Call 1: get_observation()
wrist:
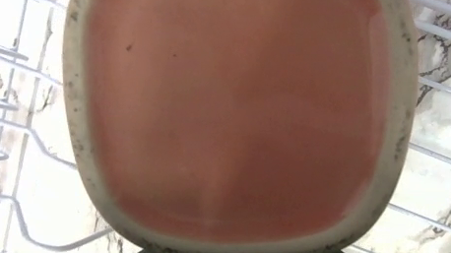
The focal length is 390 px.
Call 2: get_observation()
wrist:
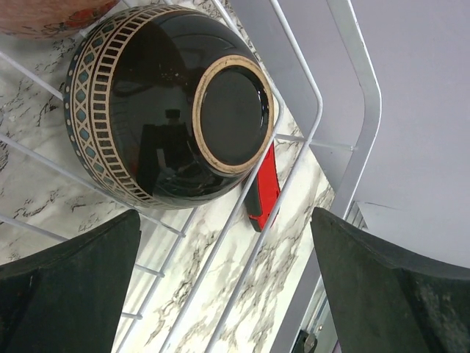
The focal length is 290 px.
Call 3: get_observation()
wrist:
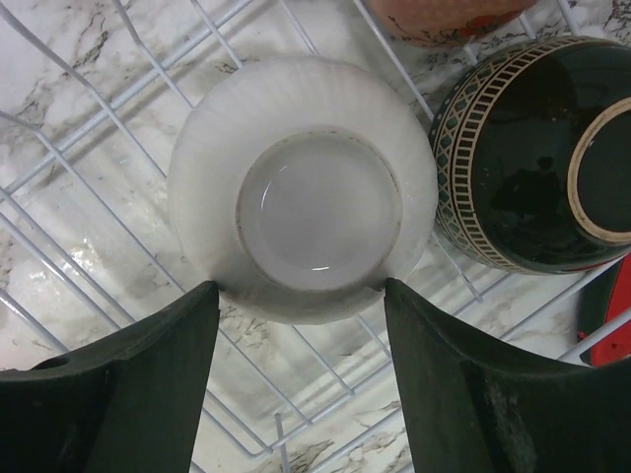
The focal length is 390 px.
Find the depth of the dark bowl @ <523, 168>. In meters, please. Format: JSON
{"value_m": 0.145}

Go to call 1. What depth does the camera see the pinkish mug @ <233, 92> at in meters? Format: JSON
{"value_m": 0.076}

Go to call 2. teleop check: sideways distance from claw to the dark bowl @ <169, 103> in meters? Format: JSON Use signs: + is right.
{"right_m": -0.019}

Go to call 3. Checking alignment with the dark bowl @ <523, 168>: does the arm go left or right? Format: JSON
{"value": "right"}

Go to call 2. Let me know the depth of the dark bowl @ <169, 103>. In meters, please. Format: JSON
{"value_m": 0.108}

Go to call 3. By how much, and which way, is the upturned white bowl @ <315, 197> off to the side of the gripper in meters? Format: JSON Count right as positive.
{"right_m": 0.005}

